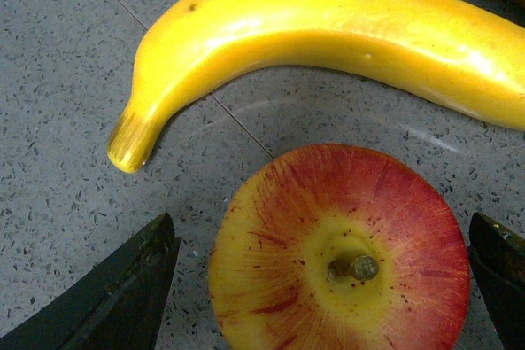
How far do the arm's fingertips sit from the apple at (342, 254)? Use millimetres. 18
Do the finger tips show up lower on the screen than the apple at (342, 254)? no
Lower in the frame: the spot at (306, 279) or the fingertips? the spot at (306, 279)
